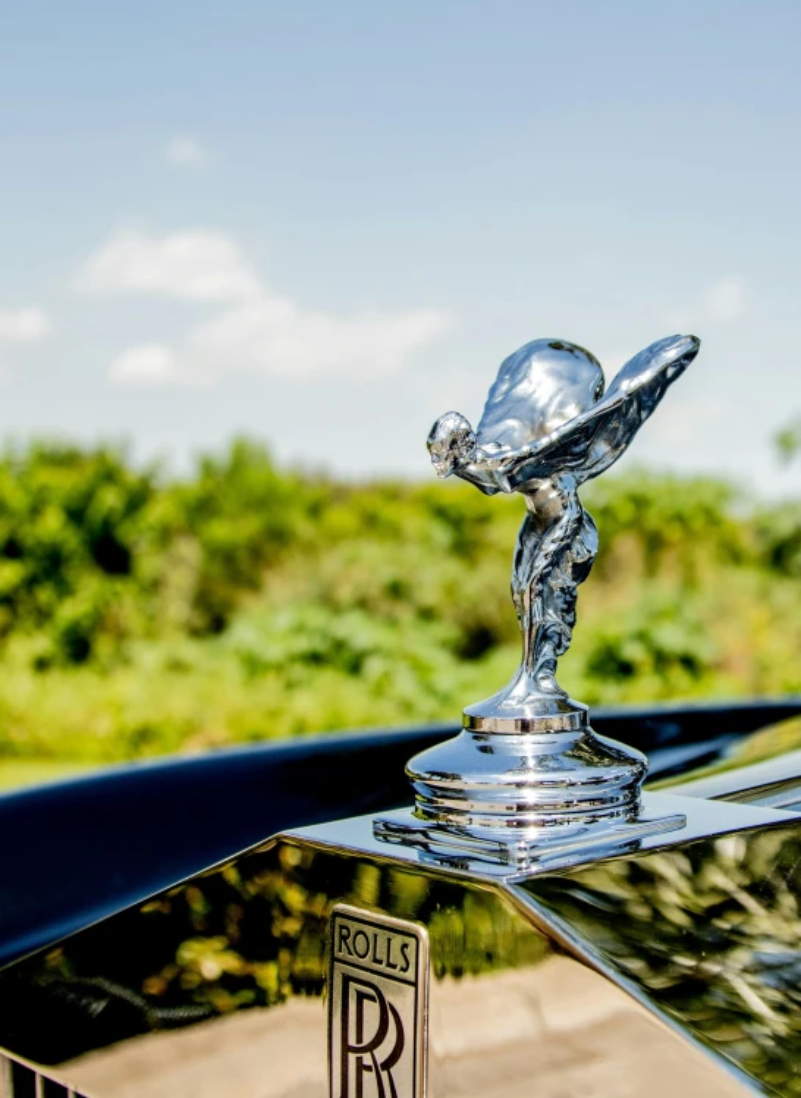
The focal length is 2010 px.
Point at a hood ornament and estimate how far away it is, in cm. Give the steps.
Position in the image: (556, 552)
Edges: (512, 860), (569, 345)
Apparent size = √((569 − 512)² + (860 − 345)²) = 518 px
True size ≈ 14.4 cm
Distance = focal length × true size / apparent size = 2010 × 14.4 / 518 = 55.9 cm
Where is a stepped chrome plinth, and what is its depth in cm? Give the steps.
Position in the image: (525, 789)
Edges: (376, 824), (681, 815)
Apparent size = √((681 − 376)² + (824 − 815)²) = 305 px
True size ≈ 8.2 cm
Distance = focal length × true size / apparent size = 2010 × 8.2 / 305 = 54.0 cm
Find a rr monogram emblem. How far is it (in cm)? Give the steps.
Position in the image: (377, 1006)
Edges: (374, 915), (379, 1097)
Apparent size = √((379 − 374)² + (1097 − 915)²) = 182 px
True size ≈ 4.6 cm
Distance = focal length × true size / apparent size = 2010 × 4.6 / 182 = 50.8 cm
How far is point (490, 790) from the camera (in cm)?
53.4
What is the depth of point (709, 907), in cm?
51.7
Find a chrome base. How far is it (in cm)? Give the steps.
Position in the image: (525, 841)
Edges: (382, 841), (684, 824)
Apparent size = √((684 − 382)² + (841 − 824)²) = 302 px
True size ≈ 7.9 cm
Distance = focal length × true size / apparent size = 2010 × 7.9 / 302 = 52.6 cm
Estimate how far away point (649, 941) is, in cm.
49.7
